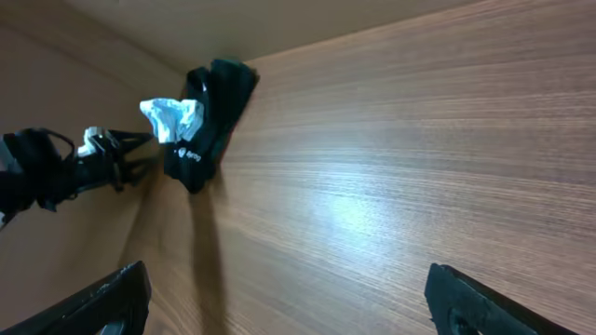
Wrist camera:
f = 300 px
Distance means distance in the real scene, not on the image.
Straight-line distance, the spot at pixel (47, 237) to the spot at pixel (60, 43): 0.47 m.
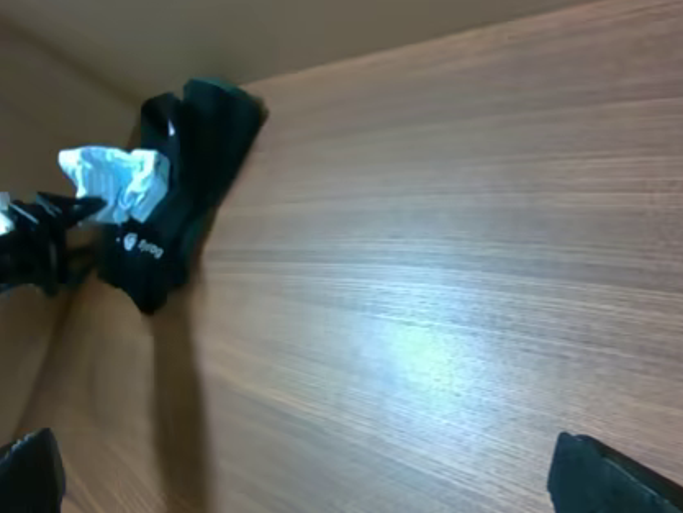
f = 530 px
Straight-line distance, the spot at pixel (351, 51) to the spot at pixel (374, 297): 0.29 m.
